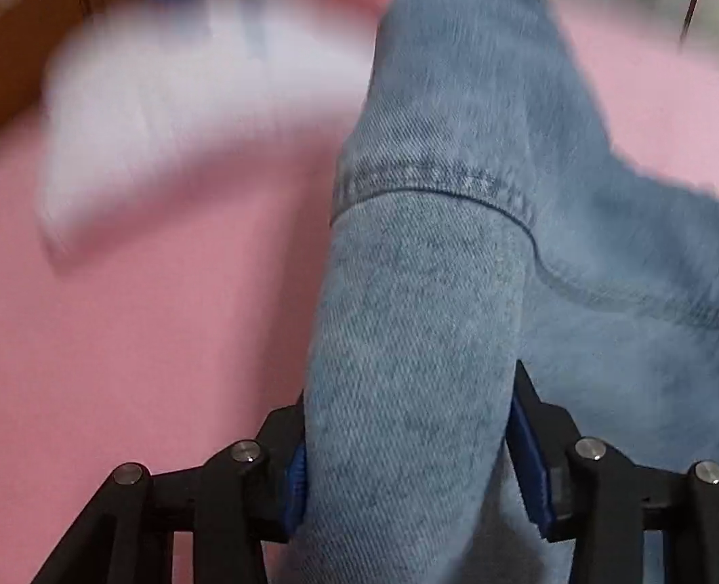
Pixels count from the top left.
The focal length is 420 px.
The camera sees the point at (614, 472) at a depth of 6.6 cm.
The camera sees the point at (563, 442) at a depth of 8.0 cm.
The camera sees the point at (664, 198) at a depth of 20.0 cm.
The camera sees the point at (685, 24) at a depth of 122.1 cm.
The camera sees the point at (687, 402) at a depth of 16.3 cm.
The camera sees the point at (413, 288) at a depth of 9.8 cm.
